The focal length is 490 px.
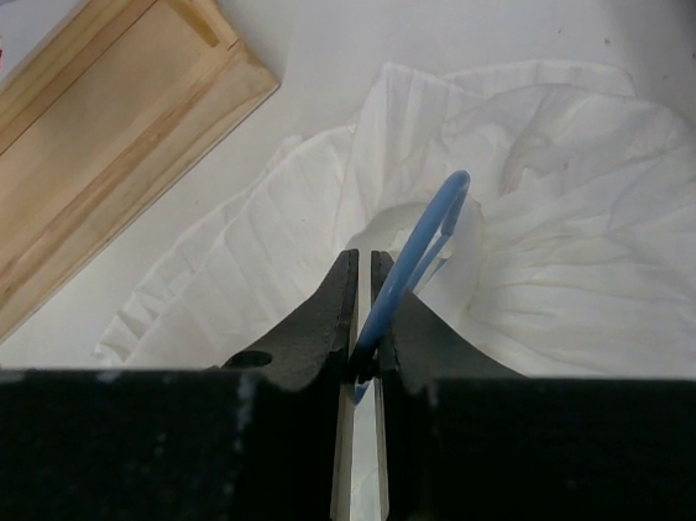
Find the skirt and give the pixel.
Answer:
(581, 274)

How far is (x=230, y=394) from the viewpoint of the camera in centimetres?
4.0

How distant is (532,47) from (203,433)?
43.2 centimetres

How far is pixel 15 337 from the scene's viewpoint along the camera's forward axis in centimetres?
50.7

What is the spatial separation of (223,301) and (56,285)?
0.690ft

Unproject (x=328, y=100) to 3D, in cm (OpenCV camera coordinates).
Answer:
(-2.0, -15.3, 46.1)

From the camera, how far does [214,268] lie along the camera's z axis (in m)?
0.43

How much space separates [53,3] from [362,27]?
0.40 m

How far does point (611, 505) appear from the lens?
37 millimetres

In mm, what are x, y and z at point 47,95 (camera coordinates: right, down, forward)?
(-314, -172, 505)

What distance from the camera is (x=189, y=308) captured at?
43.8 cm

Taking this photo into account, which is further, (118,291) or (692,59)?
(118,291)

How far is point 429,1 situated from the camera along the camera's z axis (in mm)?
447

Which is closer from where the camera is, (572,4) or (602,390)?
(602,390)

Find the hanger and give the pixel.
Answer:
(427, 231)

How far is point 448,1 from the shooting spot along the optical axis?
17.29 inches

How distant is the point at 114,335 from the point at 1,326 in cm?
16.1

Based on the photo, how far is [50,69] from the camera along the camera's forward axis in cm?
49.3

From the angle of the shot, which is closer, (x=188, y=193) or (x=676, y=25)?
(x=676, y=25)
